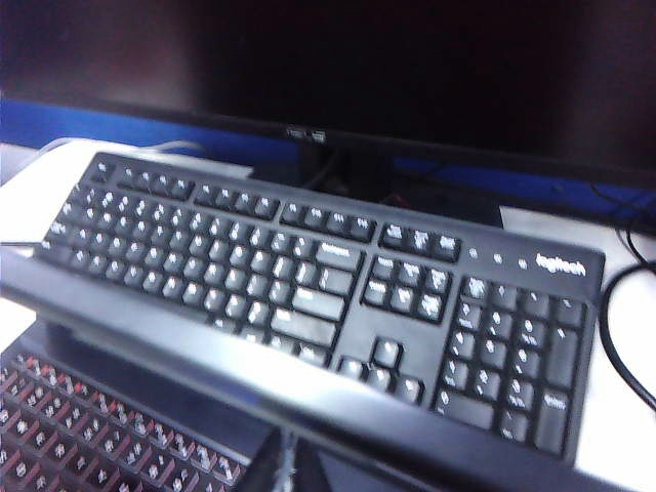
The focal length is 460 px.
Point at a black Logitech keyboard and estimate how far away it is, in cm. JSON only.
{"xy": [328, 278], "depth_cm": 32.9}
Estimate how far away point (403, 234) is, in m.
0.33
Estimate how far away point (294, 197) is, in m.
0.36
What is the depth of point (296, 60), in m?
0.26
